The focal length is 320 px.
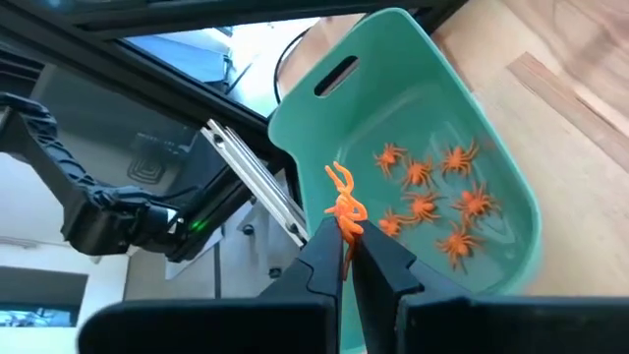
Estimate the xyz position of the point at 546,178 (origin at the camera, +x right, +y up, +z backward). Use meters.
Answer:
(0.136, -0.001, -0.189)

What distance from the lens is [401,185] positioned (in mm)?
255

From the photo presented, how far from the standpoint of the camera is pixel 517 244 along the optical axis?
7.26 inches

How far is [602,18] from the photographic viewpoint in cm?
19.6

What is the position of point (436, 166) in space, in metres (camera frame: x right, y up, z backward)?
(0.087, 0.008, -0.237)

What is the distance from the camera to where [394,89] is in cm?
27.4

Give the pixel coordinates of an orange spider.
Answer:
(343,207)

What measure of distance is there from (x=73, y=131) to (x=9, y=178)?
189.6cm

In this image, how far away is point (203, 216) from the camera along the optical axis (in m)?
0.467

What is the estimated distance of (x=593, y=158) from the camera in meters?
0.176

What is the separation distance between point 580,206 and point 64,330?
13.111 feet

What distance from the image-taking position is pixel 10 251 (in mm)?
2745

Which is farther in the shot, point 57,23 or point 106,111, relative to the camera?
point 106,111

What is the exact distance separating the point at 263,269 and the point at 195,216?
130.6 centimetres

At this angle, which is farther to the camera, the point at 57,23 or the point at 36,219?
the point at 36,219

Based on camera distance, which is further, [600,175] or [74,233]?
[74,233]

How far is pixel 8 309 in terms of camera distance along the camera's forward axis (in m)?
2.751

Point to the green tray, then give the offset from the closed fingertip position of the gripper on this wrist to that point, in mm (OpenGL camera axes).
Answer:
(511, 257), offset (101, -28, -75)

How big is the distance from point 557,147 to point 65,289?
12.843 feet
